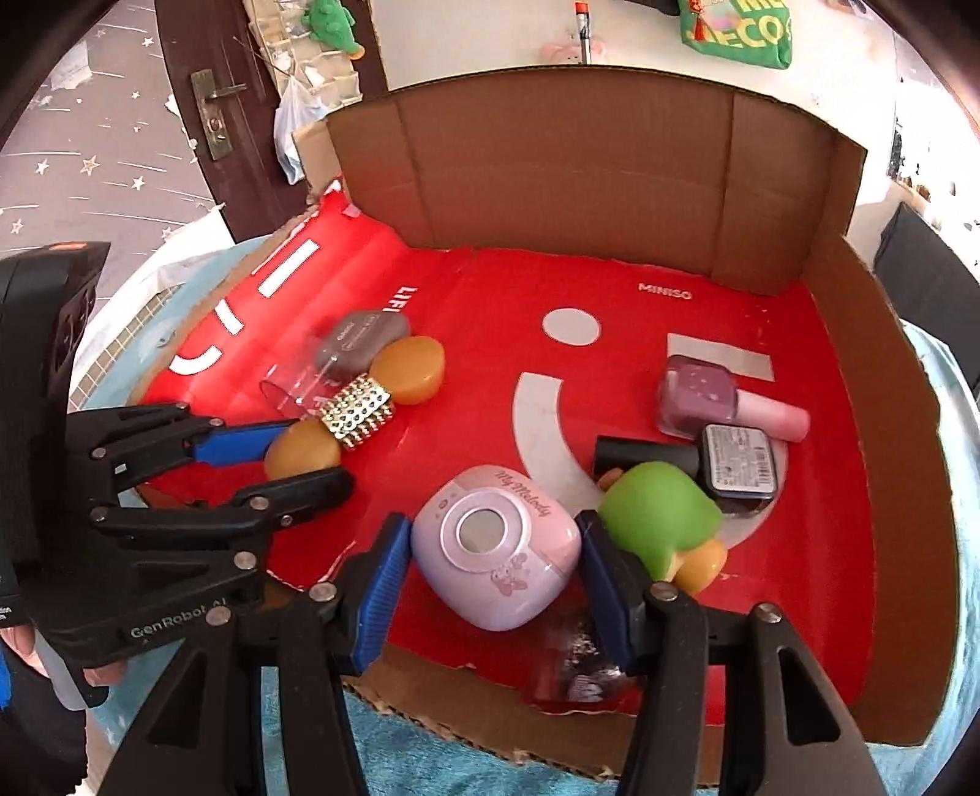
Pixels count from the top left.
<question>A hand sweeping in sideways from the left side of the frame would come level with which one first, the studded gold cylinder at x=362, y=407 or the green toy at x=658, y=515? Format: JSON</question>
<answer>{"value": "the studded gold cylinder"}</answer>
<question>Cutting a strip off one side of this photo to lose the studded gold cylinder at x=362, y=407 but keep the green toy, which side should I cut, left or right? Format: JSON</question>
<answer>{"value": "left"}</answer>
